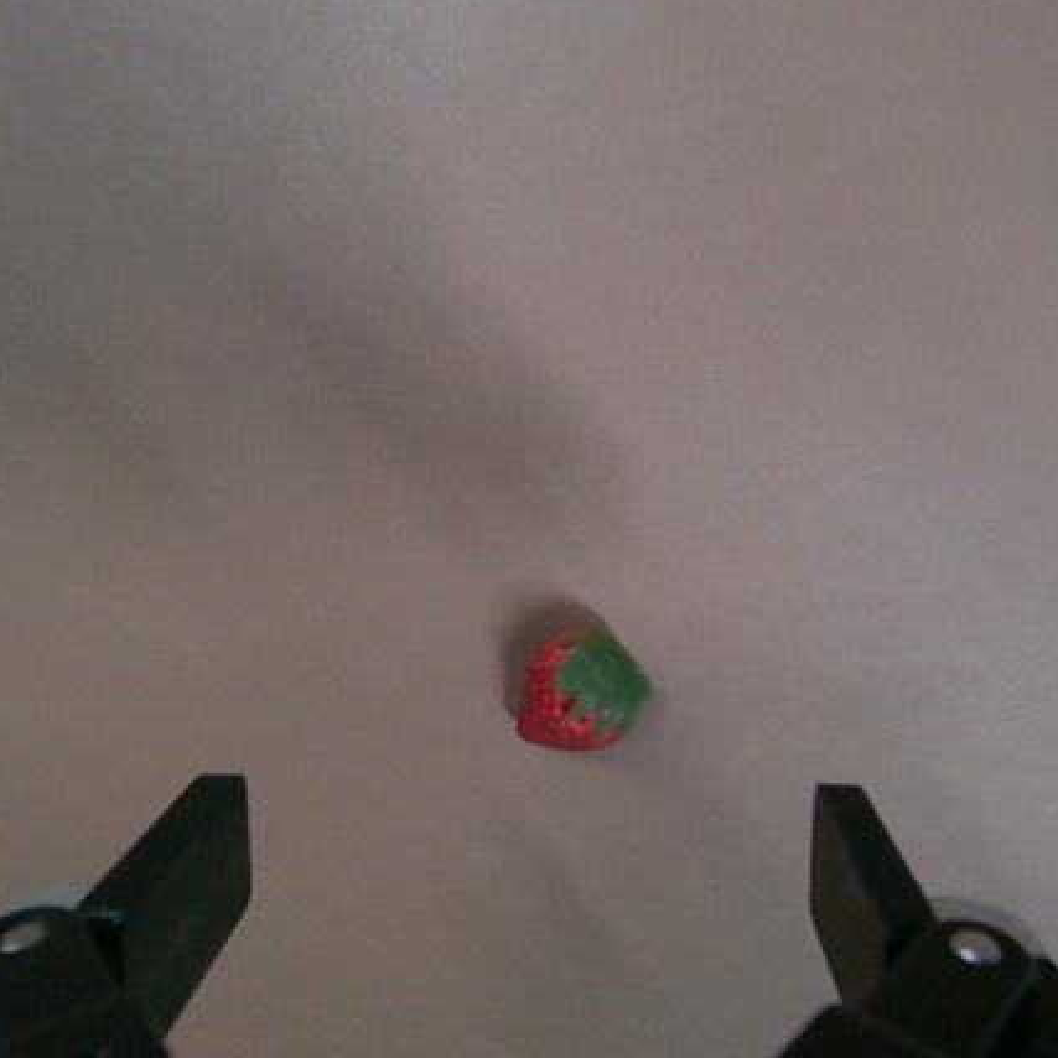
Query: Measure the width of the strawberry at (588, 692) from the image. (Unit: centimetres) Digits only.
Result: 3.5
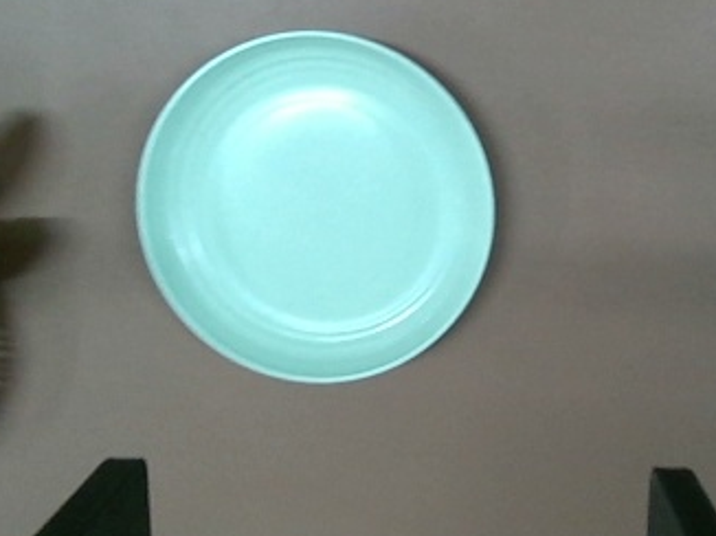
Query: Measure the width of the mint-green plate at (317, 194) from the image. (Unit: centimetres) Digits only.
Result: 19.9
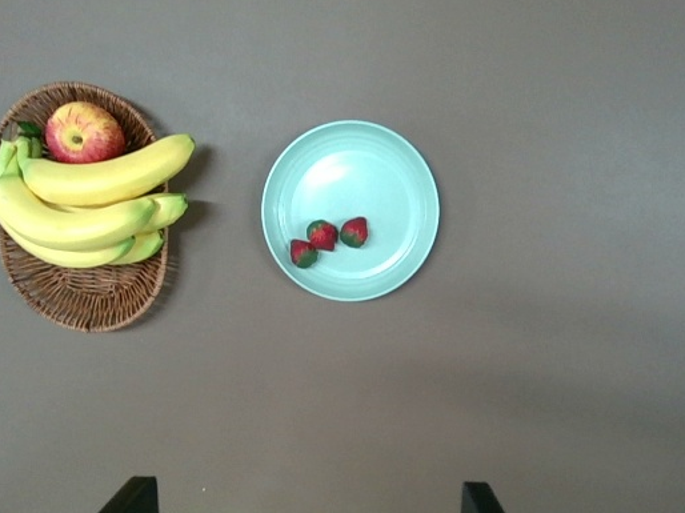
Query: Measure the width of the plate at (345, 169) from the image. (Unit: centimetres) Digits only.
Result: 19.9
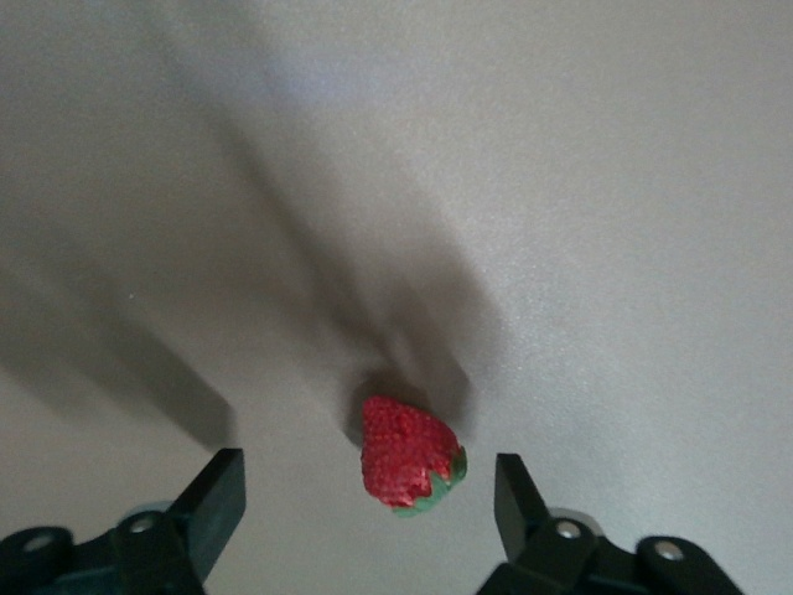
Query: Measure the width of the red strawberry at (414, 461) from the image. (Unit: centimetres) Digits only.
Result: 3.2
